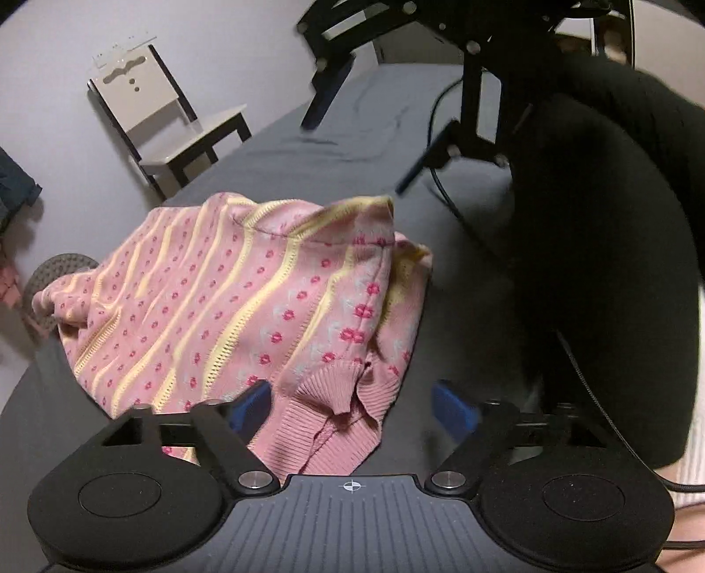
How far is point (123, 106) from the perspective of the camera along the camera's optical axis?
97.5 centimetres

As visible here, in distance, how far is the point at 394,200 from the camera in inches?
14.56

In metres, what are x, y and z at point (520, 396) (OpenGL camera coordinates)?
(0.116, -0.063, -0.198)

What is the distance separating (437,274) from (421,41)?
2472 mm

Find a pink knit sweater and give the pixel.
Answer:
[247, 300]

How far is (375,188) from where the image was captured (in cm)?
39.4

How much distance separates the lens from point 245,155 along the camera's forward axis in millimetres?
588

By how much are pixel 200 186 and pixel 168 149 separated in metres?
0.837

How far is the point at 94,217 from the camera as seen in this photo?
1144 mm

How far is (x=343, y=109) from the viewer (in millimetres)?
614

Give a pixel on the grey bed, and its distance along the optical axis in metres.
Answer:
(440,282), 0.278 metres

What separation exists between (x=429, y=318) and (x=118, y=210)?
1592 millimetres

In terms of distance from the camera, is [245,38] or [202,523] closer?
[202,523]

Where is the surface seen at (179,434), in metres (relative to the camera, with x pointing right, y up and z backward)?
(-0.050, -0.038, -0.082)

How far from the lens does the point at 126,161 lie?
3.824ft

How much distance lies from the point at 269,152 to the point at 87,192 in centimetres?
117.3

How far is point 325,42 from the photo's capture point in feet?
0.553

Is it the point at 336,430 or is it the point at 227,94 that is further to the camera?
the point at 227,94

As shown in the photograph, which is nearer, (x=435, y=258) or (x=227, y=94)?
(x=435, y=258)
